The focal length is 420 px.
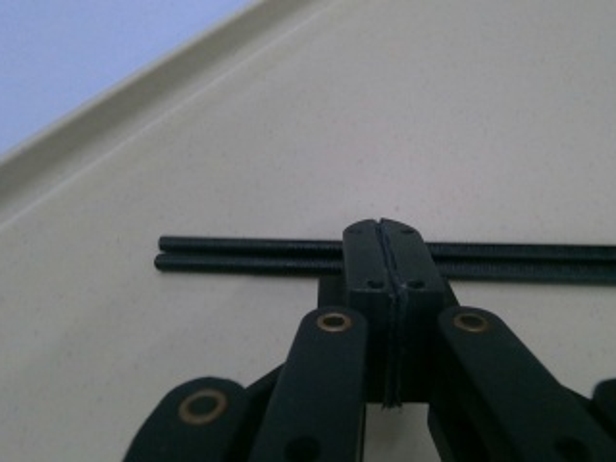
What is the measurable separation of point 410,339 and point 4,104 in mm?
155

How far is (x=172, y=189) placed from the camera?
0.128m

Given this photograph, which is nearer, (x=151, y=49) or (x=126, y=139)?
(x=126, y=139)

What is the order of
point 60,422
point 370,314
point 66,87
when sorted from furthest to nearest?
point 66,87
point 60,422
point 370,314

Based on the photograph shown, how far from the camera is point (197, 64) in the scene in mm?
142

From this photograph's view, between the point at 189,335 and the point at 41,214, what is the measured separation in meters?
0.059

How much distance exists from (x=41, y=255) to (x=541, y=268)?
13.9 centimetres

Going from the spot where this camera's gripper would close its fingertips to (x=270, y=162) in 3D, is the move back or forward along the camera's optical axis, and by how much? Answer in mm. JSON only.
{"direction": "forward", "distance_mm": 19}

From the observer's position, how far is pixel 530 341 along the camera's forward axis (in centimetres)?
10.6

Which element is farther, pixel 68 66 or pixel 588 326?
pixel 68 66

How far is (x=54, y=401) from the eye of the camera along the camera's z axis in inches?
4.09

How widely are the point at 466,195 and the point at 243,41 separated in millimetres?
94

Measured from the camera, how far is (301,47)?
0.499 feet

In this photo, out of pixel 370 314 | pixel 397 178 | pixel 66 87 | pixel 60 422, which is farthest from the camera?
pixel 66 87

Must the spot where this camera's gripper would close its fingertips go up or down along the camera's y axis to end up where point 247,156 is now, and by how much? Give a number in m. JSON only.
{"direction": "up", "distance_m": 0.031}

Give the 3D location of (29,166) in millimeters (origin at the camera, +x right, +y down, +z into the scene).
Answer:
(-79, -18, 124)

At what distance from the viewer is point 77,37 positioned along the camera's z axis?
0.529ft

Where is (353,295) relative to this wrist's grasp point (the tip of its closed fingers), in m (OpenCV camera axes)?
(-0.009, 0.004, -0.040)

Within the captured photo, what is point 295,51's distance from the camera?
0.497 feet

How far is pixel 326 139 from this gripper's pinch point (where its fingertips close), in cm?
4.4

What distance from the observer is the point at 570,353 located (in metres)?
0.104

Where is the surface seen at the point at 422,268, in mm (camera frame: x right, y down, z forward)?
(22, 7, 77)

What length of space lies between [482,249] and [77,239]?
0.114 metres

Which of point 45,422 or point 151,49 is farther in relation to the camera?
point 151,49

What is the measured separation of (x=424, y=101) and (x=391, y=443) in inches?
4.19

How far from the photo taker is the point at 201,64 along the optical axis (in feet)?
0.470

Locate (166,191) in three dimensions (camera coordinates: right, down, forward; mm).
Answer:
(-42, -12, 128)
